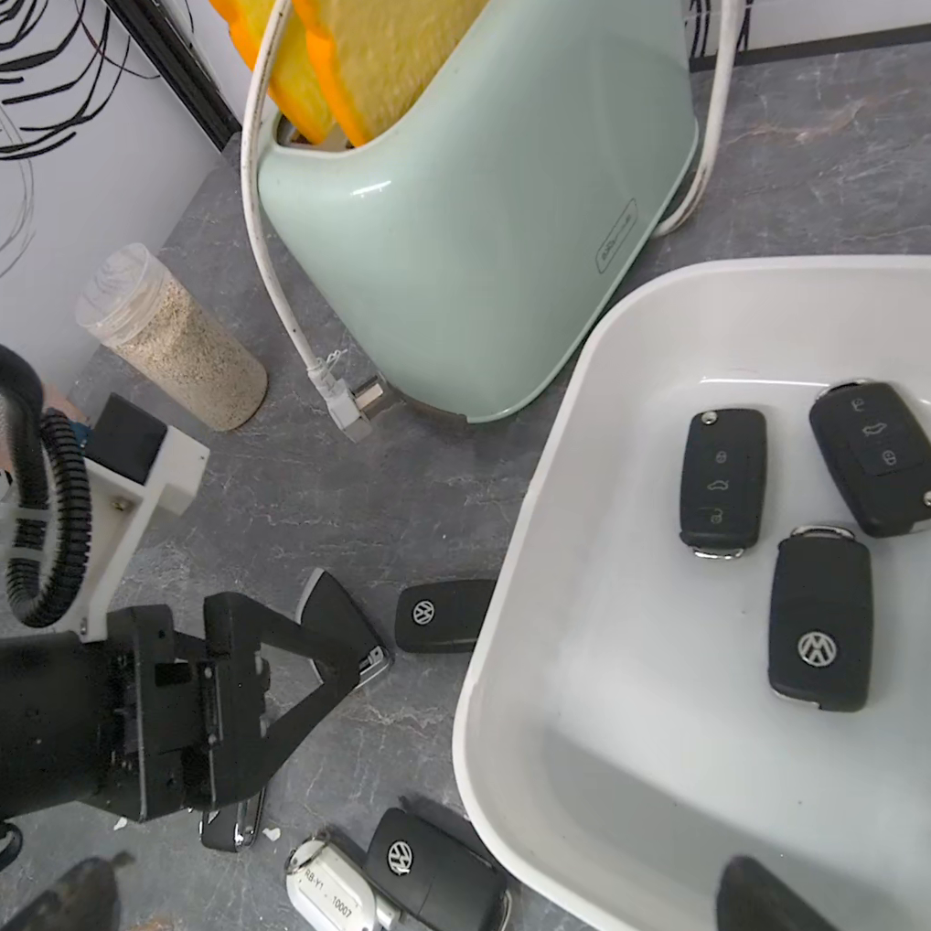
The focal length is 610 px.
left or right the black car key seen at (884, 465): Right.
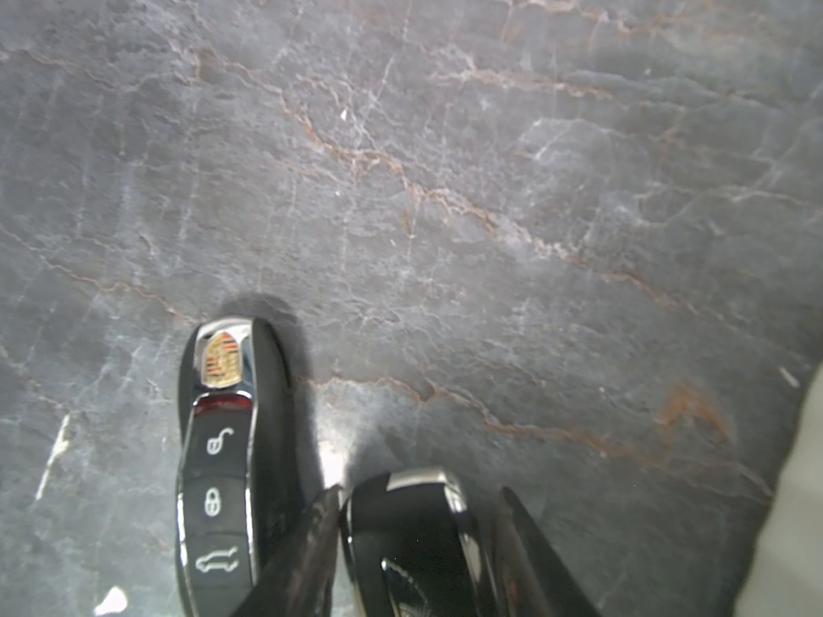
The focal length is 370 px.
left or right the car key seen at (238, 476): Left.
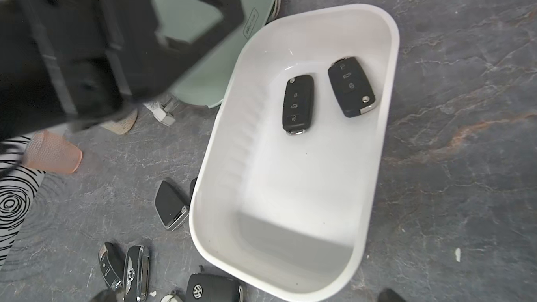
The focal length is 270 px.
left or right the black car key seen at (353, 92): Right.
